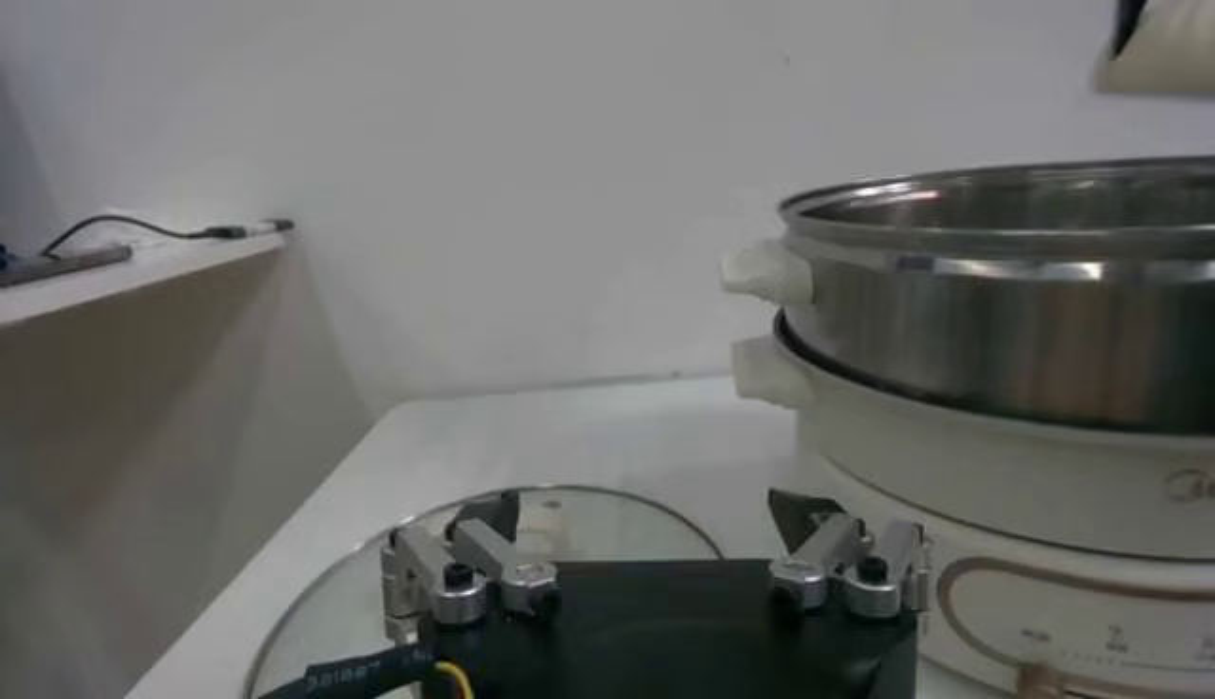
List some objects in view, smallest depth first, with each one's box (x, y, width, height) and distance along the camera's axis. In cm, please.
stainless steel steamer pot: [723, 158, 492, 277]; 22.0 cm
white electric cooker: [735, 336, 480, 363]; 25.5 cm
glass pot lid: [245, 486, 476, 213]; 39.3 cm

